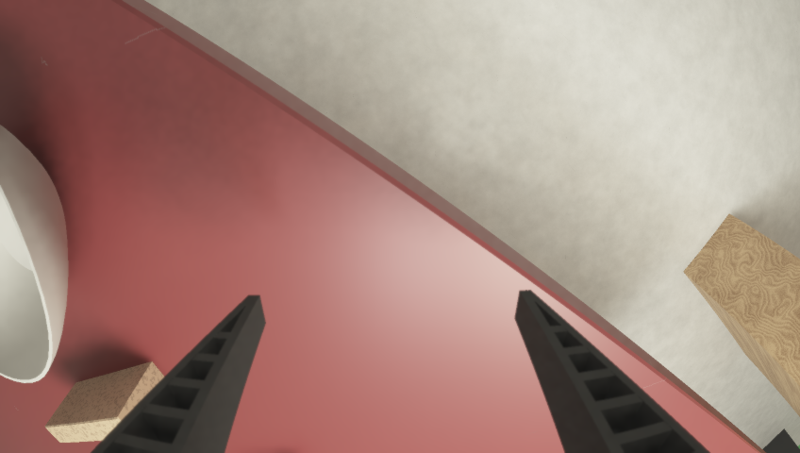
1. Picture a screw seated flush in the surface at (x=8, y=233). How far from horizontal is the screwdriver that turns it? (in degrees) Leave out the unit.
90
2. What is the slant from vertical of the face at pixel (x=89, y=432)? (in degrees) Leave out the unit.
90
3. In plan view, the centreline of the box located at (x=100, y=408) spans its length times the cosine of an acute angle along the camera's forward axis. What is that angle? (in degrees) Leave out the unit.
72
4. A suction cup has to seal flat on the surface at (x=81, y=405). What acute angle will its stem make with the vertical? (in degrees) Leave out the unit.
90
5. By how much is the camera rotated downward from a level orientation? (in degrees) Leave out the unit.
67
